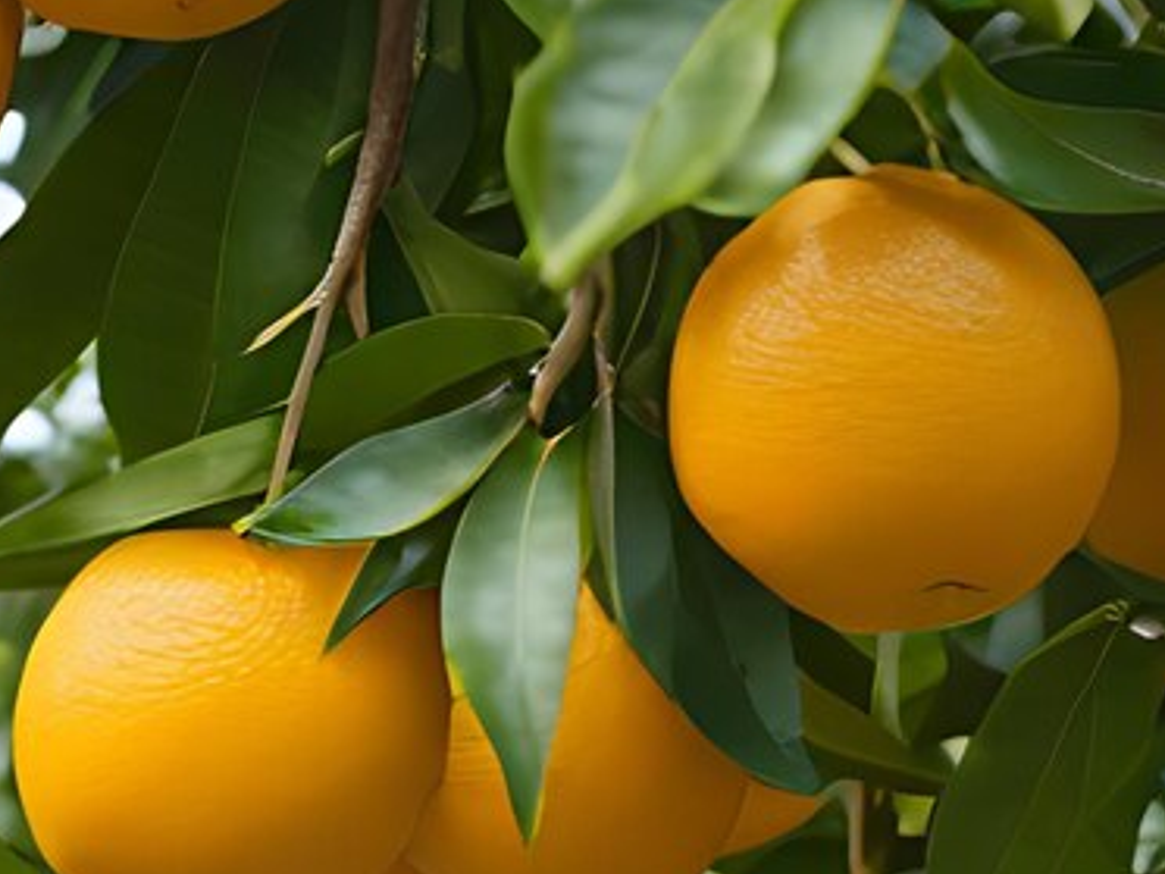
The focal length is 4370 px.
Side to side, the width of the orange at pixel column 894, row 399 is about 7.2 cm.
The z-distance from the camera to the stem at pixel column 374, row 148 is 77.5 cm.
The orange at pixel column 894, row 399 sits 69.2 cm from the camera.
